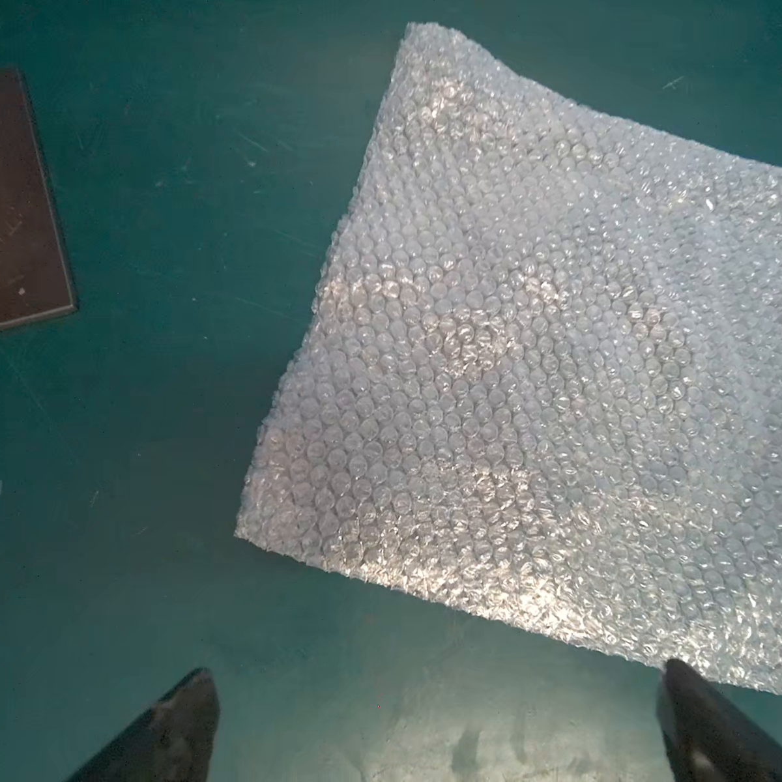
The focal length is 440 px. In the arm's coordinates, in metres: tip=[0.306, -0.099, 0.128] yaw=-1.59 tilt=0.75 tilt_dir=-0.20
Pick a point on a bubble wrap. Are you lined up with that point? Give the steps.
Bubble wrap: at (623, 419)
Where the gripper would land if lowered straight down: (400, 586)
Offset right in the image ≈ 0.117 m
Offset up in the image ≈ 0.075 m
Image right, in the arm's axes = (cos(yaw), sin(yaw)) = (cos(-1.59), sin(-1.59)) = (-0.019, -1.000)
Image up, in the arm's axes = (-sin(yaw), cos(yaw)) = (1.000, -0.019)
Move = offset right × image right + offset up × image up = 0.117 × (-0.019, -1.000) + 0.075 × (1.000, -0.019) = (0.073, -0.118) m
New position = tip + move = (0.306, -0.099) + (0.073, -0.118) = (0.379, -0.217) m
Length of the move = √(0.073² + (-0.118)²) = 0.139 m
Lined up (within 0.02 m)? 0.139 ≥ 0.02, so no
